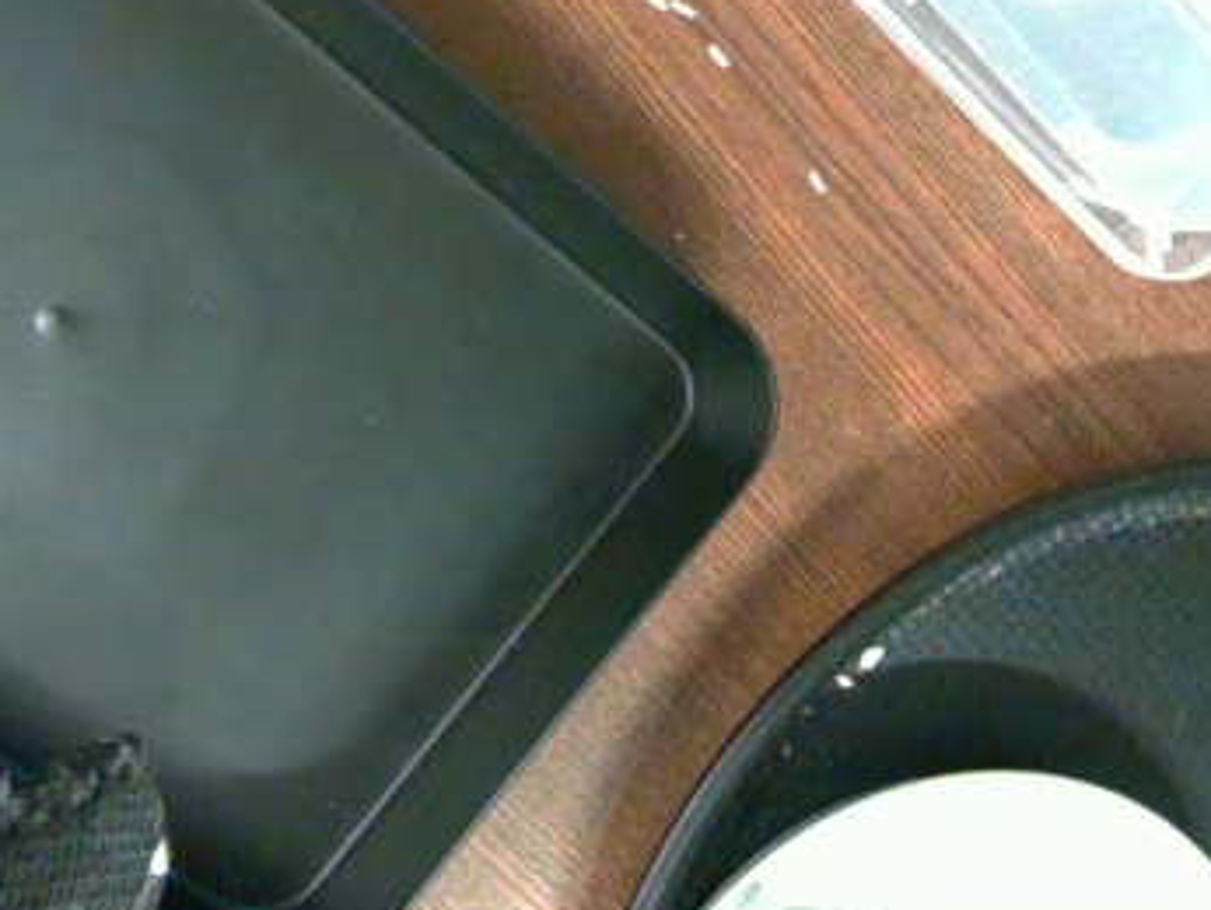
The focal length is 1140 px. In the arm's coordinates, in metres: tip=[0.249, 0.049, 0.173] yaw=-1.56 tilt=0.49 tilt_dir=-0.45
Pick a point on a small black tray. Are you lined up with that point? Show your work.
Small black tray: pixel (180, 418)
Where the gripper would land: (541, 514)
Gap right in the picture ≈ -0.080 m
Gap up in the picture ≈ 0.023 m
Picture right, in the arm's axes = (cos(yaw), sin(yaw)) = (cos(-1.56), sin(-1.56)) = (0.011, -1.000)
Picture up, in the arm's axes = (-sin(yaw), cos(yaw)) = (1.000, 0.011)
Move = gap right · picture right + gap up · picture up = -0.080 · (0.011, -1.000) + 0.023 · (1.000, 0.011) = (0.022, 0.080) m
Target = tip + move = (0.249, 0.049) + (0.022, 0.080) = (0.271, 0.129) m
Length of the move = √(0.022² + 0.080²) = 0.083 m
Lined up (within 0.02 m)? 0.083 ≥ 0.02, so no
